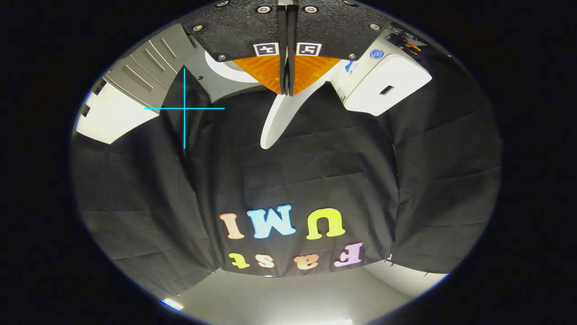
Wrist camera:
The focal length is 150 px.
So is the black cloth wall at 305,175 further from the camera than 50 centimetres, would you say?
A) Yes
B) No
A
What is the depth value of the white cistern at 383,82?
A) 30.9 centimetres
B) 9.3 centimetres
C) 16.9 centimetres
A
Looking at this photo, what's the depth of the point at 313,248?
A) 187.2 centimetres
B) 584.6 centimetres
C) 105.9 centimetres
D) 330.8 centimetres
C
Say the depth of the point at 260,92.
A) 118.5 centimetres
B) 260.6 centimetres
A
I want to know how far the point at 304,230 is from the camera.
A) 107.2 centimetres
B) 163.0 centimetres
A
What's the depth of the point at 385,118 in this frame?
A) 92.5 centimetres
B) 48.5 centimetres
A
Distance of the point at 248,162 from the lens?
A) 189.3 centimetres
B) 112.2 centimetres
B
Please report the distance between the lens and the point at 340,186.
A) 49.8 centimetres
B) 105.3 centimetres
B
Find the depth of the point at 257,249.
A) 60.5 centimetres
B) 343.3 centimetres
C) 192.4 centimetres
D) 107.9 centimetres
D
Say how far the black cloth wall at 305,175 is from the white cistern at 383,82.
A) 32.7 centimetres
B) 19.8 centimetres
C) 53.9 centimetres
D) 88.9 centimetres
D
